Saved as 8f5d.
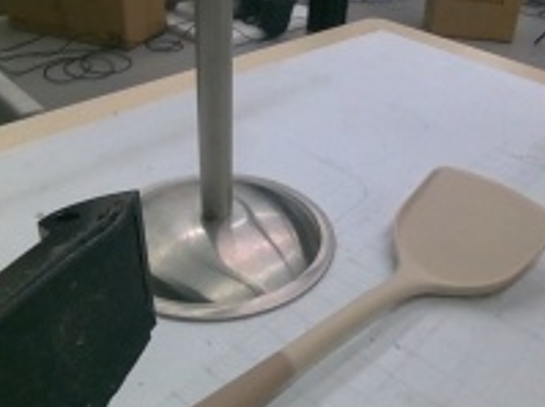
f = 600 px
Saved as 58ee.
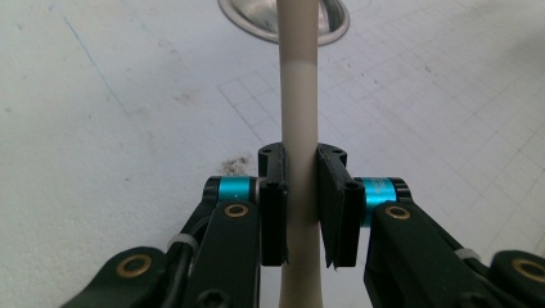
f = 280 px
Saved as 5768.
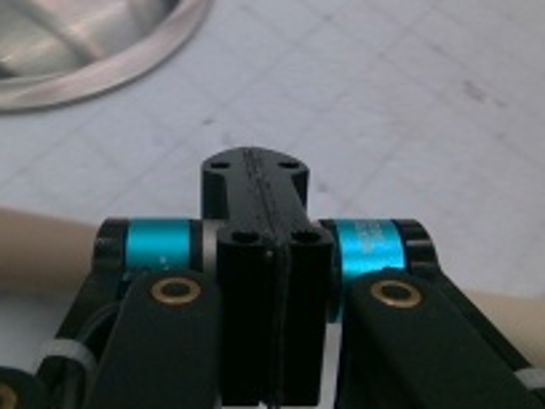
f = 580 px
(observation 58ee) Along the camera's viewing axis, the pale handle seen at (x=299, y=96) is 9.7 centimetres out.
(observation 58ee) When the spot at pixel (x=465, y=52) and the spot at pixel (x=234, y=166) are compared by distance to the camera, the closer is the spot at pixel (x=234, y=166).
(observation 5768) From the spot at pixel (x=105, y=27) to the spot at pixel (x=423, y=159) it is 10.8 centimetres.
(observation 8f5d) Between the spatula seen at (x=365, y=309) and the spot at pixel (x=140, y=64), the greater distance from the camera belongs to the spot at pixel (x=140, y=64).
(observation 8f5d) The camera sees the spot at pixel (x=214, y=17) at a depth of 30.9 centimetres.
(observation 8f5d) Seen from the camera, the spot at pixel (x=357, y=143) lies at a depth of 50.4 centimetres.
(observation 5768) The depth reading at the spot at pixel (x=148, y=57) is 17.8 centimetres.
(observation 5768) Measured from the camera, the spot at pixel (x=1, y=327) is 13.0 centimetres away.
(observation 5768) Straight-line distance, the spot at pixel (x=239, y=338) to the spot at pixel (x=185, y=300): 1.4 centimetres.
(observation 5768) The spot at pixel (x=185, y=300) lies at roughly 6.4 centimetres from the camera.
